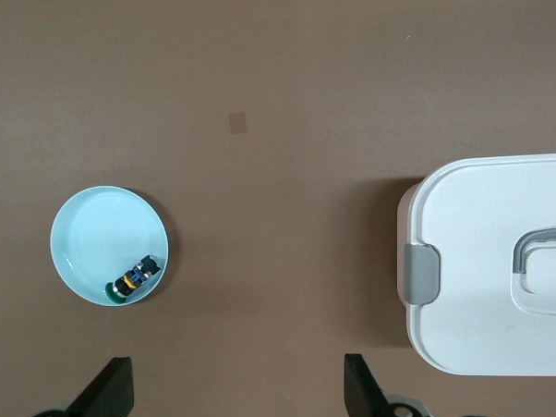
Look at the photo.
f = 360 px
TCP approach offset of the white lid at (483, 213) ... 0.206 meters
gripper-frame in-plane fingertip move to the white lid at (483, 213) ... Right: 0.236 meters and up: 0.058 meters
